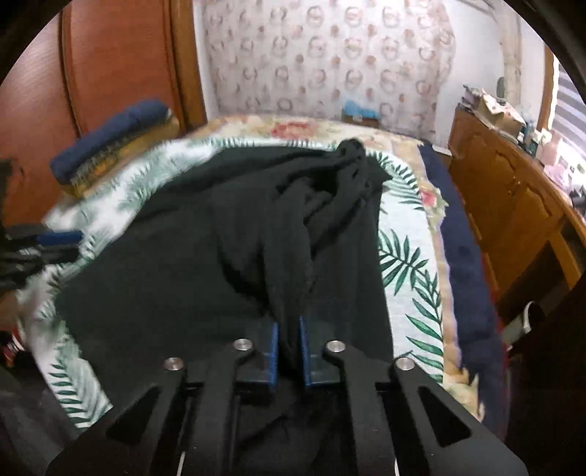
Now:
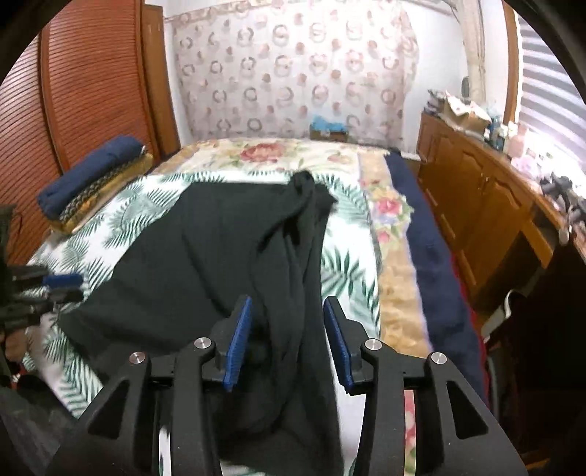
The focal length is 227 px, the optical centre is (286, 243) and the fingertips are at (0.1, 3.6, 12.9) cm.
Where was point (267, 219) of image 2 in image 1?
[309, 189]
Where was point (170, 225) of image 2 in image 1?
[194, 188]
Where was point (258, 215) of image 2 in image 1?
[298, 184]
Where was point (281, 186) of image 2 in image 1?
[327, 154]
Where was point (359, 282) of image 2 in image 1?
[422, 273]
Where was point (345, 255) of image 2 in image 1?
[403, 241]
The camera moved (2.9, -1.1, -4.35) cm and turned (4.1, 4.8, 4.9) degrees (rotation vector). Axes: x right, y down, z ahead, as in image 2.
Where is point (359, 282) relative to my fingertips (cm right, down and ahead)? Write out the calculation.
In image 1: (422, 273)
Lens distortion: too large to triangulate
Estimated depth ≈ 21.7 cm
Right of the camera ≈ 7.3 cm
Down from the camera ≈ 4.0 cm
Offset = (right, down, depth) - fingertips = (7.3, 4.0, 21.7) - (0.1, 3.6, 12.9) = (7.2, 0.4, 8.8) cm
If I closed now, would that point be between the fingertips? no
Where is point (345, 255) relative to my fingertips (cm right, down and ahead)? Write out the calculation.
In image 1: (403, 241)
Lens distortion: too large to triangulate
Estimated depth ≈ 24.6 cm
Right of the camera = (x - centre x) * depth / focal length = (345 - 286) * 24.6 / 227 = 6.4 cm
Down from the camera = (y - centre y) * depth / focal length = (255 - 243) * 24.6 / 227 = 1.3 cm
Offset = (right, down, depth) - fingertips = (6.4, 1.3, 24.6) - (0.1, 3.6, 12.9) = (6.3, -2.3, 11.7) cm
If I closed now, would that point be between the fingertips? no
